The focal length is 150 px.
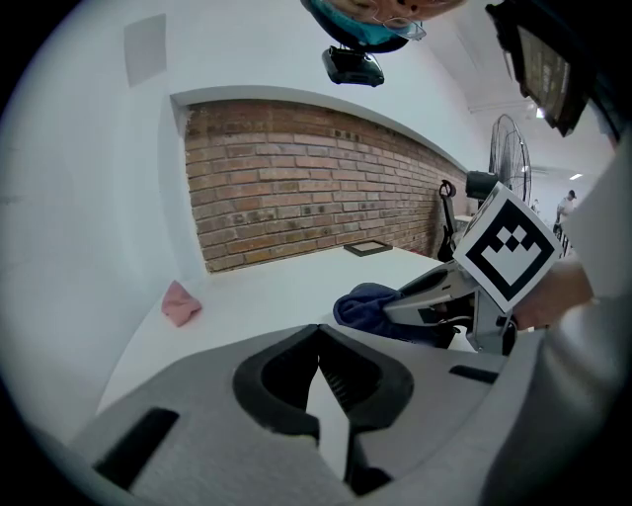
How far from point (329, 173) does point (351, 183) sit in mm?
146

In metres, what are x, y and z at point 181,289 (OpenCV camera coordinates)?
(-0.309, 0.083, 0.265)

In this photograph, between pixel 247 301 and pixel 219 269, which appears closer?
pixel 247 301

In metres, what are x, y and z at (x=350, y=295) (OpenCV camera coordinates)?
(0.049, 0.062, 0.211)

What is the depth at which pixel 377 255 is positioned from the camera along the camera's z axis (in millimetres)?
476

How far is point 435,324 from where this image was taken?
0.407 feet

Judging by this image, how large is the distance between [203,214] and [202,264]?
0.209 meters

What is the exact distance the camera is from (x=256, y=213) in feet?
2.003

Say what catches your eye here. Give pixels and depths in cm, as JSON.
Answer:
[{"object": "cloth", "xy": [369, 301], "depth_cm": 19.1}]

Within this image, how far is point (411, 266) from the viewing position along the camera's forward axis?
38.1 cm

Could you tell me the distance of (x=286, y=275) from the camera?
39.1 cm

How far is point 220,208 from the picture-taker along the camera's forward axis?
0.540 m

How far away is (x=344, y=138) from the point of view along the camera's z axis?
692 mm

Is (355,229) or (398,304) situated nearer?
(398,304)

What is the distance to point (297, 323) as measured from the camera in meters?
0.226

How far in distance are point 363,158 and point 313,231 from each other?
541mm

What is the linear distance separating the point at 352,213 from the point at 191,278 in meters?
0.823

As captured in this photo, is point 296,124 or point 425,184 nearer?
point 296,124
